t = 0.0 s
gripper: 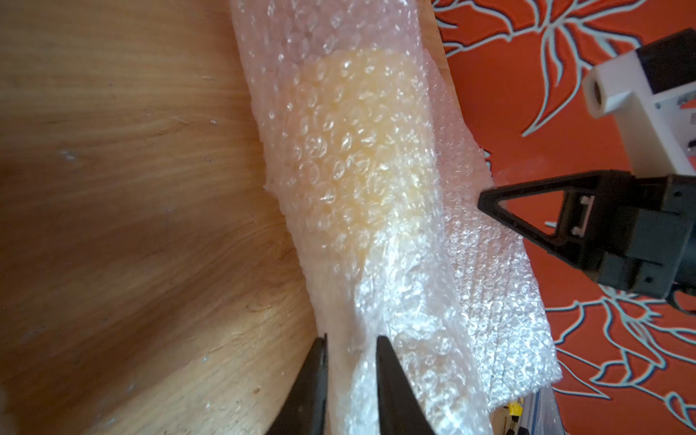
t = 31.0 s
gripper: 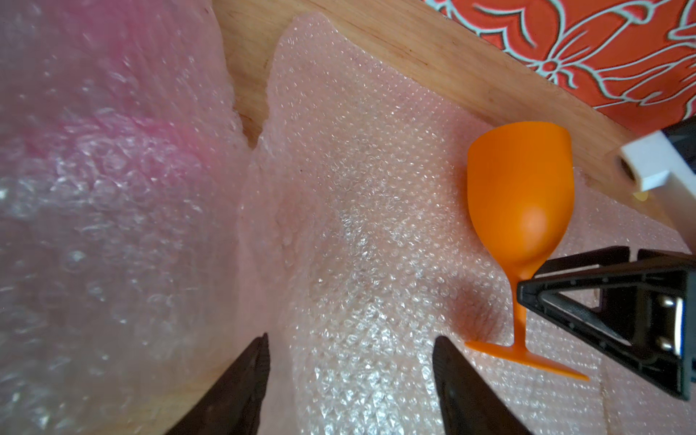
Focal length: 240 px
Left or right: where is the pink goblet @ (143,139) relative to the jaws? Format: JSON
{"estimate": "left"}
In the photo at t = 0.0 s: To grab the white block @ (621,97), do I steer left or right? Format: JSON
{"estimate": "right"}
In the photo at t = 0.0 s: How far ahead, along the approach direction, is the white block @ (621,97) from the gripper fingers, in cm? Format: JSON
{"estimate_cm": 12.0}
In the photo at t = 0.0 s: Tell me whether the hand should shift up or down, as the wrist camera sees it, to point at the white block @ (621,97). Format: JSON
{"estimate": "up"}
